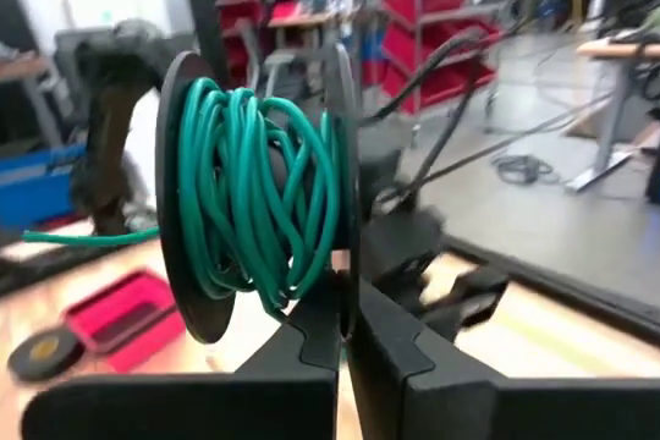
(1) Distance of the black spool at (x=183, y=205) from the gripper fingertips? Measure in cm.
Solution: Roughly 4.8 cm.
